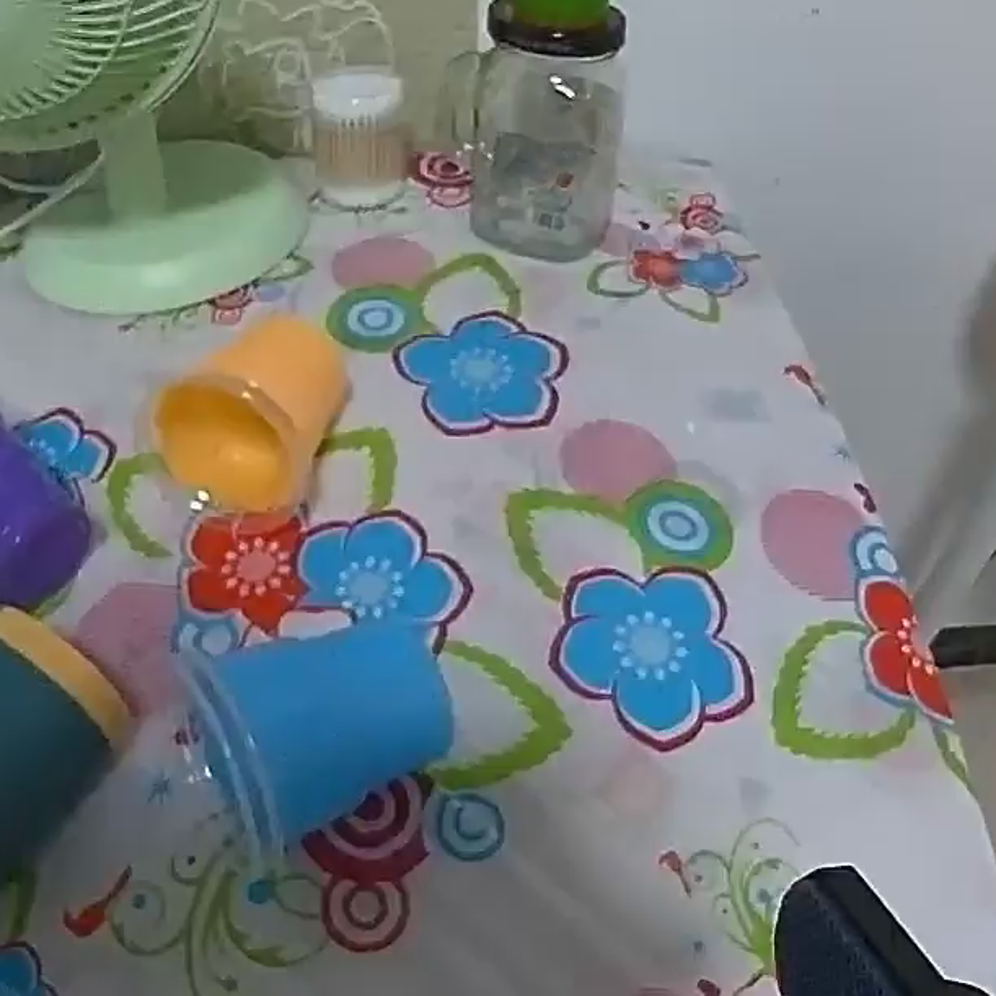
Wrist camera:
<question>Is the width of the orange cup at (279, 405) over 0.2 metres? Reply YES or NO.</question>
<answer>NO</answer>
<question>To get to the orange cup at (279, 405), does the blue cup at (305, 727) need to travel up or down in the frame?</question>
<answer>up</answer>
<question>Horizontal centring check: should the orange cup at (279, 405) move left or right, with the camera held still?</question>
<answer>right</answer>
